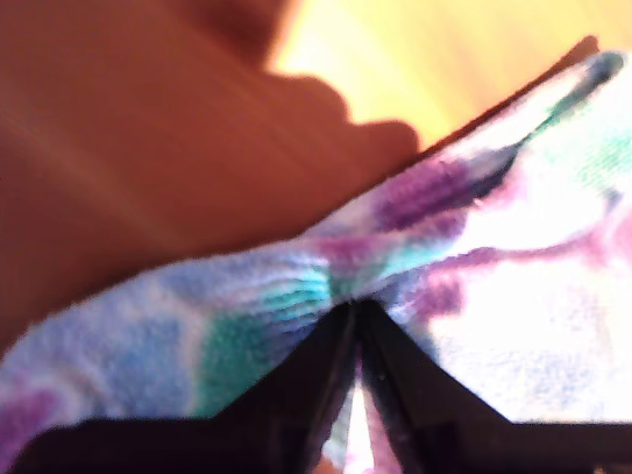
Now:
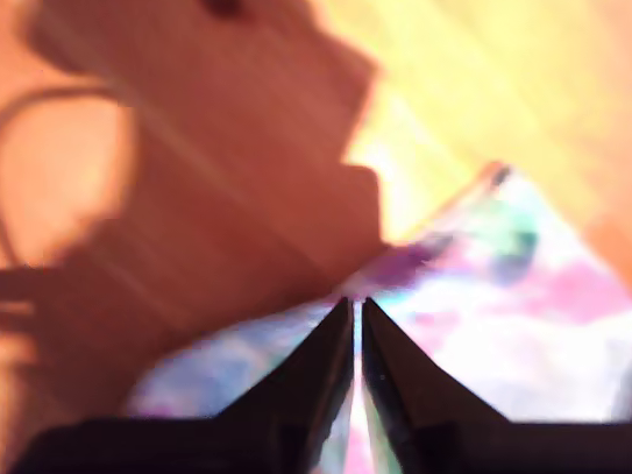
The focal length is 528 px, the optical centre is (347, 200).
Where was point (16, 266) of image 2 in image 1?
out of view
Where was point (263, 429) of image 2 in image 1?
on the gripper
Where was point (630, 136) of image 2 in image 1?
out of view
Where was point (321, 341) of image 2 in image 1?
on the gripper
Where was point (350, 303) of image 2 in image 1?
on the gripper
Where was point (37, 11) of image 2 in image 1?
out of view
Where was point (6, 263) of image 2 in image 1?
out of view
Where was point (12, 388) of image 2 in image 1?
out of view
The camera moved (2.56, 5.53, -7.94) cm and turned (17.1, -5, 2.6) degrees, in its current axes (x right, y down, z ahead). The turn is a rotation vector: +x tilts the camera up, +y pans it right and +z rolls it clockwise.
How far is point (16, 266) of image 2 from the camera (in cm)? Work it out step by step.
Match in image 1: out of view, so can't triangulate
Depth by eye: about 17.3 cm
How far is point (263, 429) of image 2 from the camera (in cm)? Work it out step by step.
Match in image 1: it moves with the camera, so can't triangulate
Depth by eye: about 5.7 cm
